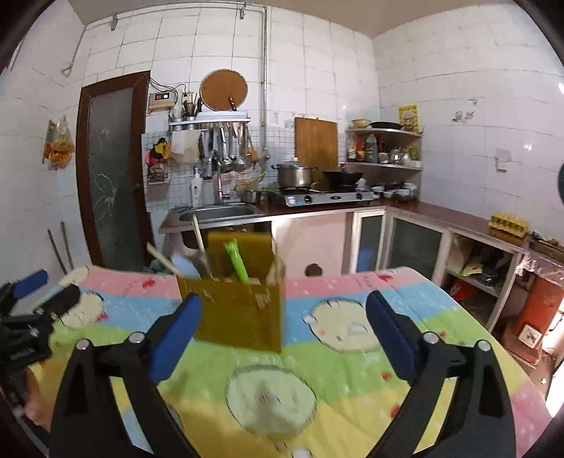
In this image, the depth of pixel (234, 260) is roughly 13 inches.
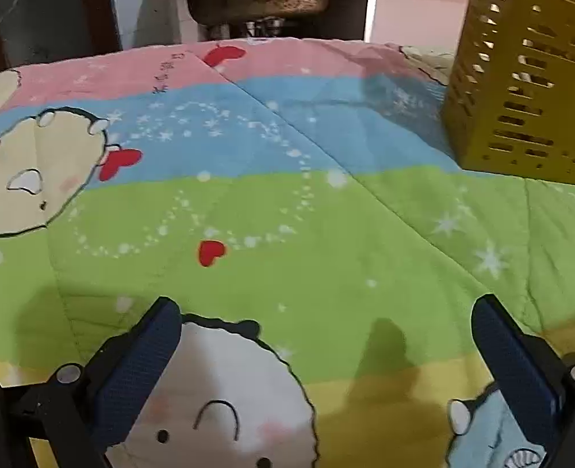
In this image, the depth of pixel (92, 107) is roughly 10 inches.
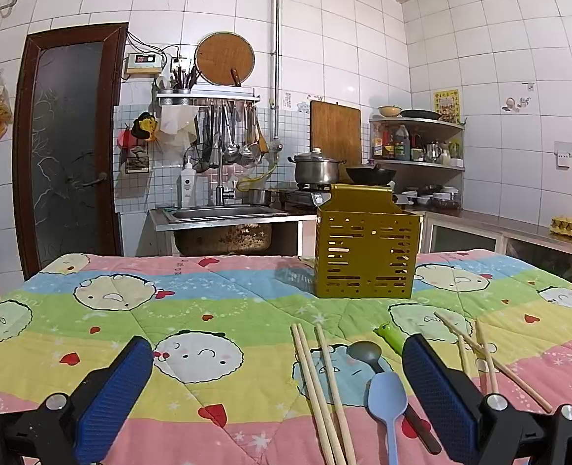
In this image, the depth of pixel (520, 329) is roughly 12 inches.
